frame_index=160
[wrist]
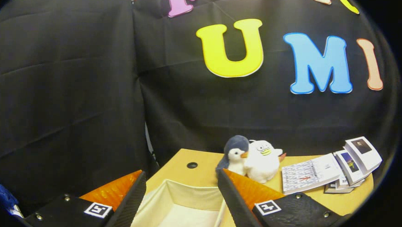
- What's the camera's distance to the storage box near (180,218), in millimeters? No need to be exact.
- Approximately 384 millimeters.
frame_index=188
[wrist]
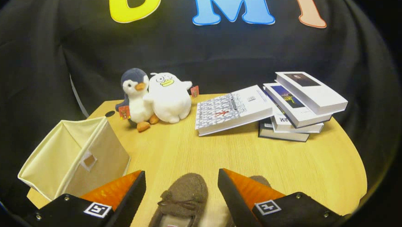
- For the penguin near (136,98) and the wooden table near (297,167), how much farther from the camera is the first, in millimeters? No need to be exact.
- The penguin near (136,98) is 160 millimeters farther back.
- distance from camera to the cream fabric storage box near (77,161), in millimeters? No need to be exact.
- I'd say 189 millimeters.
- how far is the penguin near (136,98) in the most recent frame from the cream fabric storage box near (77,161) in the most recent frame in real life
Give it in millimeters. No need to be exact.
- I'd say 325 millimeters.
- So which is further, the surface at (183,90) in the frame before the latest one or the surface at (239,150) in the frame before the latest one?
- The surface at (183,90) in the frame before the latest one.
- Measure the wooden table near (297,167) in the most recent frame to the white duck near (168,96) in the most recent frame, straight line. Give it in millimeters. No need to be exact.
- ~462 millimeters
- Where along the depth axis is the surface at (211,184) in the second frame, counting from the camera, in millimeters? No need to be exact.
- The surface at (211,184) in the second frame sits about 316 millimeters away.
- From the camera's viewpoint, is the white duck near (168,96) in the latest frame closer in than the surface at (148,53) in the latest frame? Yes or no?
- Yes.
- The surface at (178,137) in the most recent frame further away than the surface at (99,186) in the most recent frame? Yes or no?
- Yes.
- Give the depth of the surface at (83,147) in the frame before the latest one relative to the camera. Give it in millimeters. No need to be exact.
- Roughly 578 millimeters from the viewpoint.
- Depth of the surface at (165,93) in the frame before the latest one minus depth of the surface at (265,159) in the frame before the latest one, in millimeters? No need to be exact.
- Roughly 394 millimeters.
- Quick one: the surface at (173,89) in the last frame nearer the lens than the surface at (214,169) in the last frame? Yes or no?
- No.
